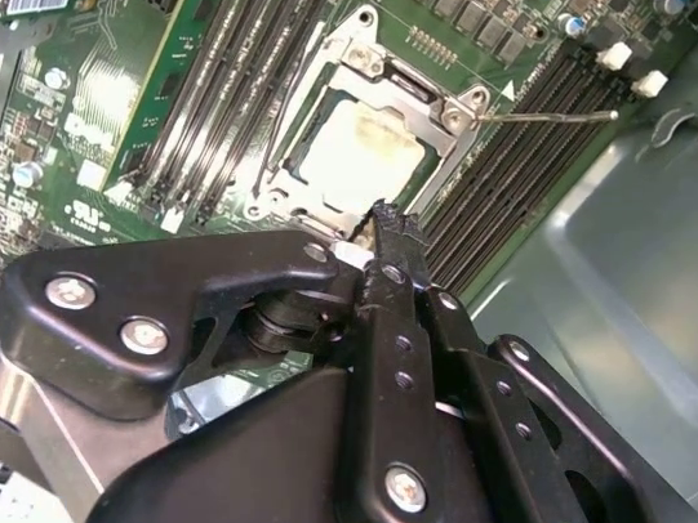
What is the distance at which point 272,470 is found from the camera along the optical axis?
0.064 m

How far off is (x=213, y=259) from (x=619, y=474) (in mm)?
83

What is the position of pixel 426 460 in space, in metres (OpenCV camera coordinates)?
(0.010, 0.027, 0.068)

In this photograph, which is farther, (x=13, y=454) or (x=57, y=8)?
(x=57, y=8)

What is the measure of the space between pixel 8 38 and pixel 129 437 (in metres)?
0.142

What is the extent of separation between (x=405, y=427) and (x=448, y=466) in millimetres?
13

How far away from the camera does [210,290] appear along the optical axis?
0.086 metres

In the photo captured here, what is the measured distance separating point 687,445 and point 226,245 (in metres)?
0.136

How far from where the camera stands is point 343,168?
0.715ft

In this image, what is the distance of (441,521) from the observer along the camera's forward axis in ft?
0.199

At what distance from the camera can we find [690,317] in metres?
0.160

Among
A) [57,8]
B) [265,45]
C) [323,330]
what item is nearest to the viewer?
[323,330]

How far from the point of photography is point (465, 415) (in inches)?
3.55

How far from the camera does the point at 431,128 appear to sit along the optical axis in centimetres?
21.1

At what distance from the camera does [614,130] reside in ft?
0.727

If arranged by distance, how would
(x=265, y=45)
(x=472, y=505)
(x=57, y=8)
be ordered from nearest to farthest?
(x=472, y=505) < (x=57, y=8) < (x=265, y=45)

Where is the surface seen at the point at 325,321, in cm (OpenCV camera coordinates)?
(-0.5, 1.3, 11.3)

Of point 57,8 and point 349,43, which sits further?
point 349,43

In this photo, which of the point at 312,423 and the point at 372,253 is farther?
the point at 372,253

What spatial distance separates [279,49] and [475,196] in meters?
0.105

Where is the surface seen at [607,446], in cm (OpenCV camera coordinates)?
(4.9, 3.5, 9.6)

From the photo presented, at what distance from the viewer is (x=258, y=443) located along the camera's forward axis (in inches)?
2.61

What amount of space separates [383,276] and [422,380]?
4.0cm
